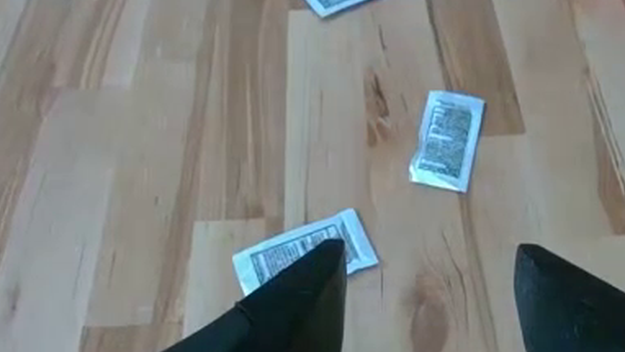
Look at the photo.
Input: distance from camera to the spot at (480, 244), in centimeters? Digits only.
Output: 24.9
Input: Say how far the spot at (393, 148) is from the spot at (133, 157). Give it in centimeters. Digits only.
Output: 13.7
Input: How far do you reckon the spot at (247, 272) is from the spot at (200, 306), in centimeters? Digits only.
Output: 2.5
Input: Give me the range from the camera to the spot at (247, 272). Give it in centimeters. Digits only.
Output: 25.4
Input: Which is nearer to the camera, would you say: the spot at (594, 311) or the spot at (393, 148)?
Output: spot at (594, 311)
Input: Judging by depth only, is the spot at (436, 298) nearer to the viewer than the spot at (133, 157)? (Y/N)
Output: Y.
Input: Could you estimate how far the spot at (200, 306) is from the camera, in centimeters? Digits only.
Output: 24.9
